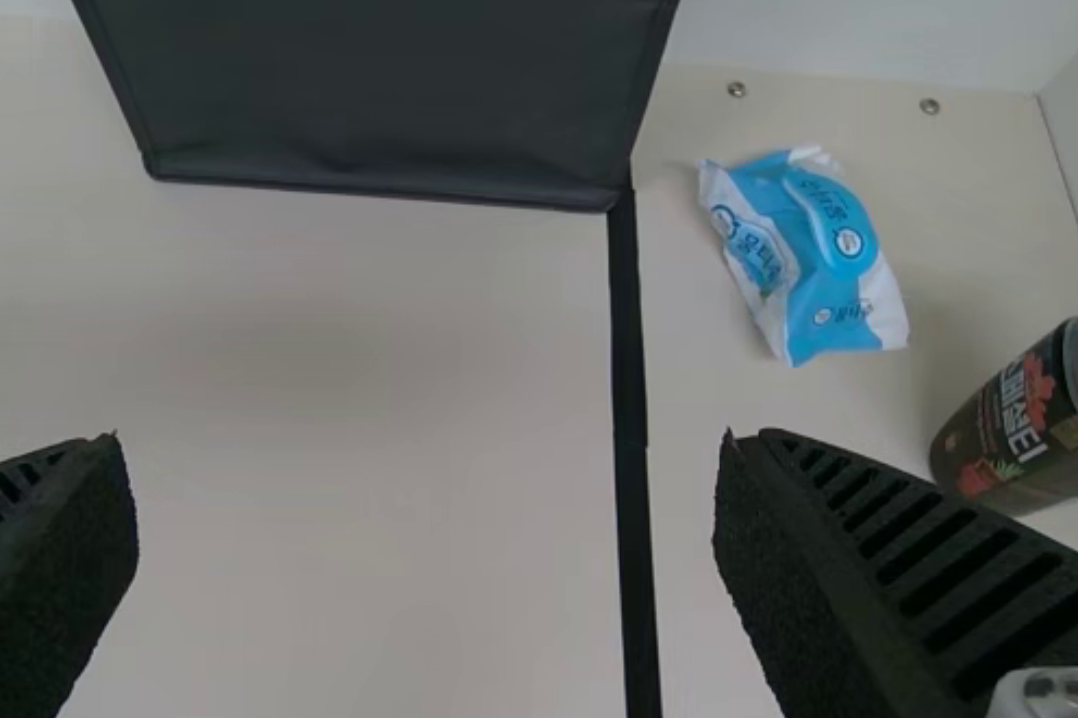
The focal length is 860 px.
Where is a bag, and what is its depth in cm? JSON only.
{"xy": [394, 38], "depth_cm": 42.9}
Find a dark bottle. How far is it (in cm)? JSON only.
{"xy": [1076, 418], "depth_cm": 36.9}
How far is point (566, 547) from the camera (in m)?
0.445
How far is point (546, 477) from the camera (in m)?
0.460
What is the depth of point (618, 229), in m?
0.534
